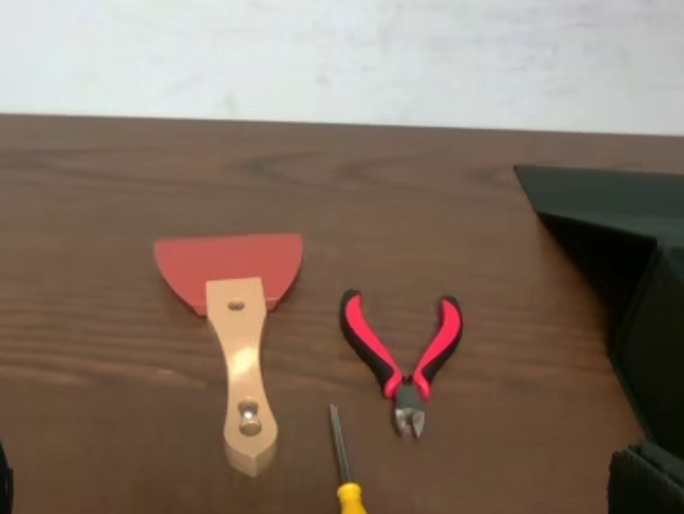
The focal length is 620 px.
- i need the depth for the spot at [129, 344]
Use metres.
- approximately 0.346 metres
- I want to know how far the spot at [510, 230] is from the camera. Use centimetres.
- approximately 47.3 centimetres
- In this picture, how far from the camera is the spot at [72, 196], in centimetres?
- approximately 47.6 centimetres
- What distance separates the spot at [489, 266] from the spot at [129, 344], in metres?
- approximately 0.244 metres
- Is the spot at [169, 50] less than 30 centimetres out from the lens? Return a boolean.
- false
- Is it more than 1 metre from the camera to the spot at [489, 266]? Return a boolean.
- false
